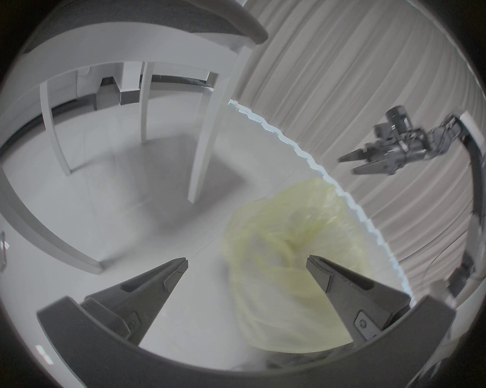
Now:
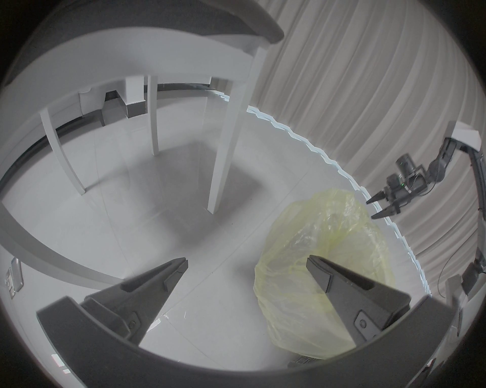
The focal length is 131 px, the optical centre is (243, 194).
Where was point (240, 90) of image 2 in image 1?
[223, 83]
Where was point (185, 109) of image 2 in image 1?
[178, 102]
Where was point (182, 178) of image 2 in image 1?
[166, 168]
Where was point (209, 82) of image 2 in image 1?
[206, 78]
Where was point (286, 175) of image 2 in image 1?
[271, 174]
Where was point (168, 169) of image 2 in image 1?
[154, 158]
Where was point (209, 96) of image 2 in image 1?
[205, 92]
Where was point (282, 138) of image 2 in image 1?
[271, 139]
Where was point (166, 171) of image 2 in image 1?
[151, 160]
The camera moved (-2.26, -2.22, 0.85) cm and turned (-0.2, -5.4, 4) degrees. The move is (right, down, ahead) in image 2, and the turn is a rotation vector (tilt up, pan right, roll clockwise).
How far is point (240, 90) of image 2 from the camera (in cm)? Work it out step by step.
Same point in image 1: (223, 83)
Lens distortion: too large to triangulate
Estimated depth ≈ 16.5 cm
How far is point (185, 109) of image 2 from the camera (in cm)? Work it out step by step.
Same point in image 1: (178, 102)
Lens distortion: too large to triangulate
Estimated depth ≈ 90.1 cm
